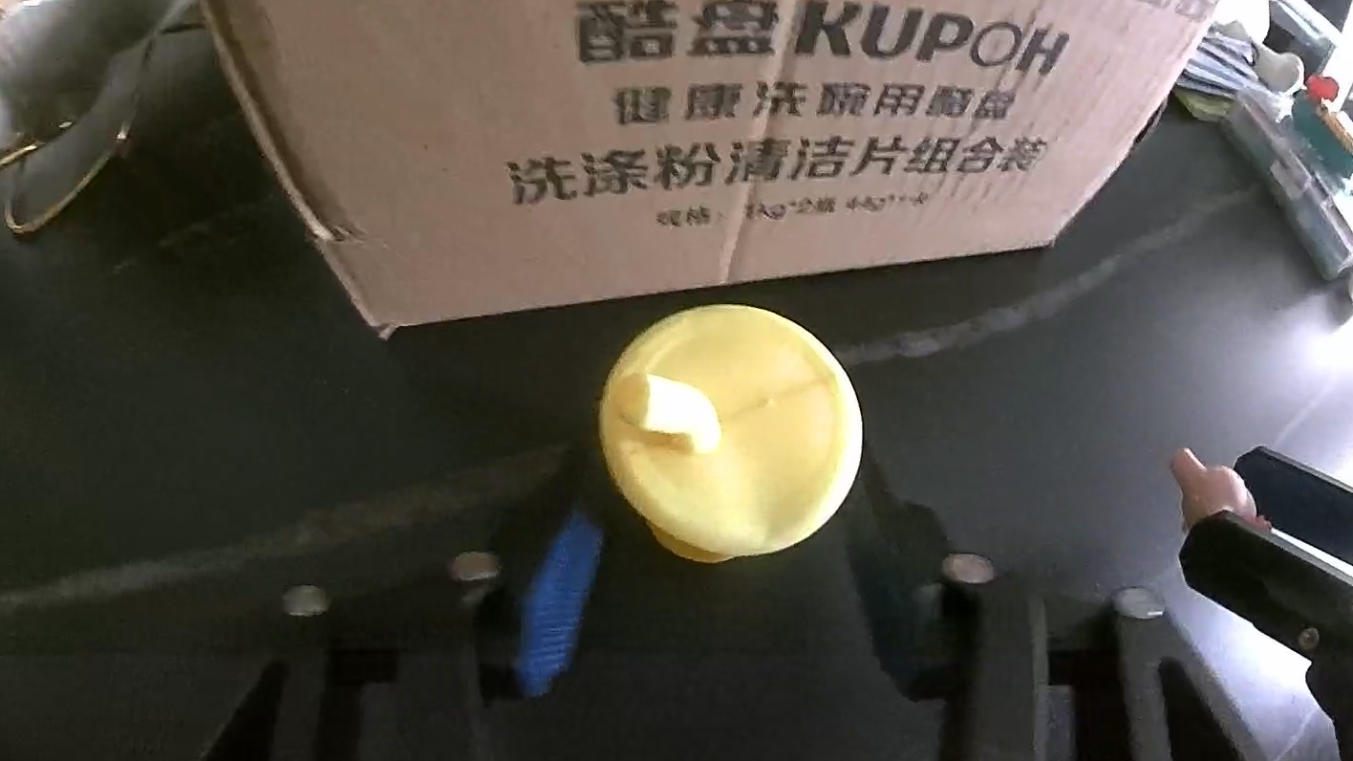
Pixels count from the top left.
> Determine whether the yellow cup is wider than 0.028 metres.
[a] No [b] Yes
b
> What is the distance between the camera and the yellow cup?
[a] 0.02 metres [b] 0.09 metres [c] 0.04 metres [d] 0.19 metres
b
